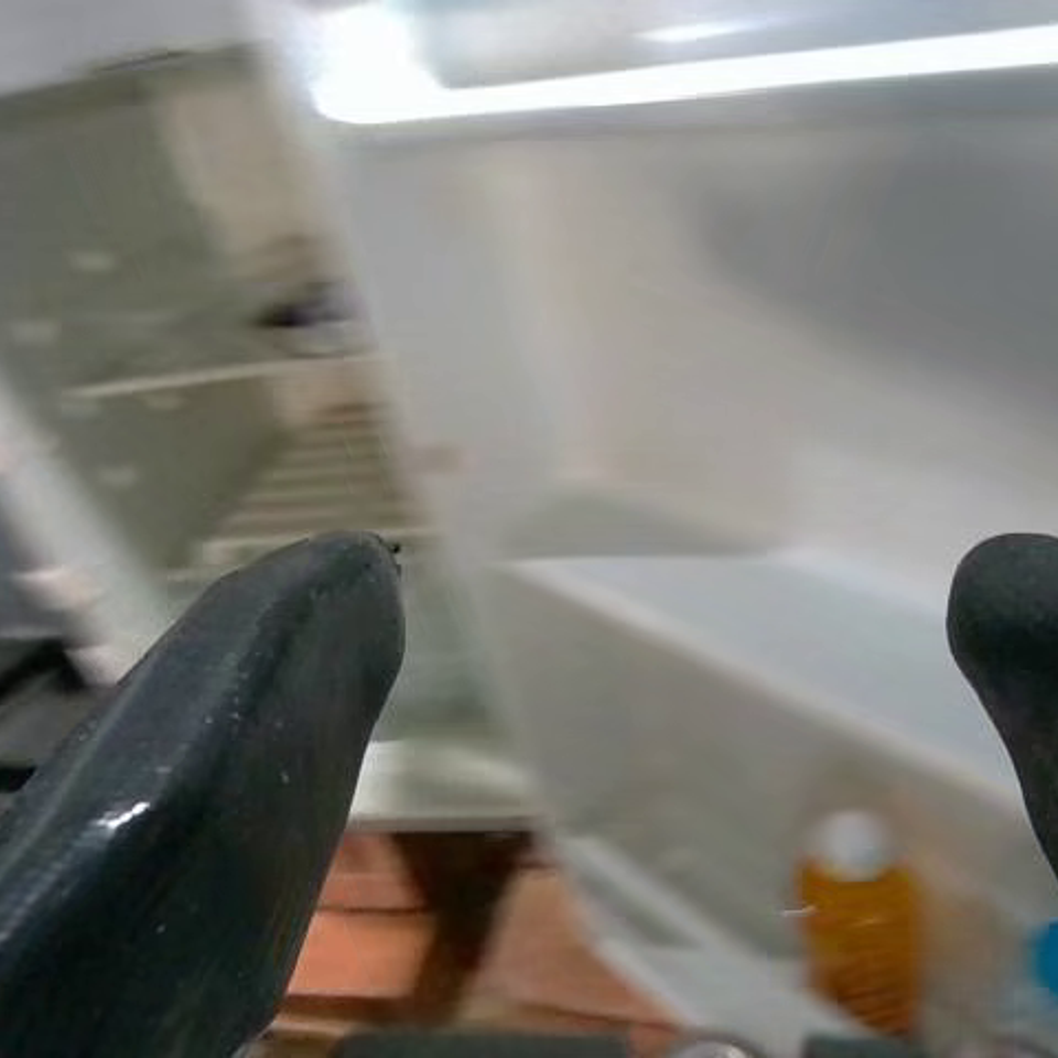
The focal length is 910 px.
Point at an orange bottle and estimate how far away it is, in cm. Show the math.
Location: (854, 887)
Opposite edges: (806, 933), (915, 917)
Apparent size = √((915 − 806)² + (933 − 917)²) = 110 px
True size ≈ 5.9 cm
Depth = focal length × true size / apparent size = 910 × 5.9 / 110 = 48.8 cm
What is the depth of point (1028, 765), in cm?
9.1
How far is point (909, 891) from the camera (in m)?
0.450
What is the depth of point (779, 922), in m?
0.496
